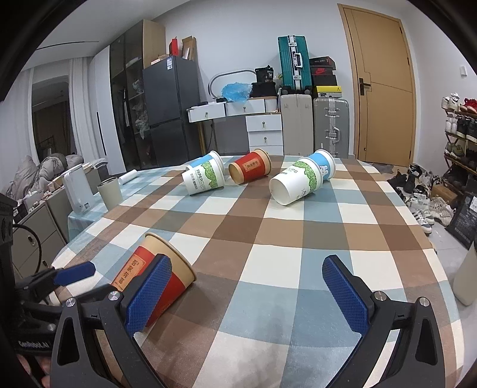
<question>Teleop here, how wide is the red paper cup at <252, 166> so I can set the jaws, in centimeters? Just the number.</question>
<answer>6.6</answer>
<question>Of the two, the beige tumbler at <110, 190> and the red paper cup at <252, 166>, which one is farther back?</question>
<answer>beige tumbler</answer>
<question>Can you estimate how long the red paper cup at <252, 166> is, in centimeters? Just the number.</question>
<answer>10.9</answer>
